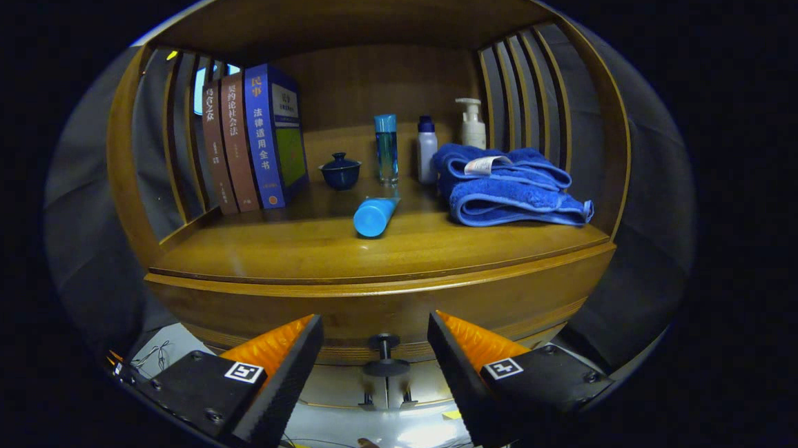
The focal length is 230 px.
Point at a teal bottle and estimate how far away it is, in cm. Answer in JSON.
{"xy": [386, 148], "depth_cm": 35.1}
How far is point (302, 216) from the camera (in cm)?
27.7
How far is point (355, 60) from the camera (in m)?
0.35
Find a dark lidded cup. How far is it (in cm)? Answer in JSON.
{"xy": [340, 170], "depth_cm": 34.4}
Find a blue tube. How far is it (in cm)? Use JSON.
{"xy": [374, 216], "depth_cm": 19.5}
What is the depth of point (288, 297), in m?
0.14
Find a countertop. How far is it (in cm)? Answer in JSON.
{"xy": [313, 249], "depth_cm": 19.1}
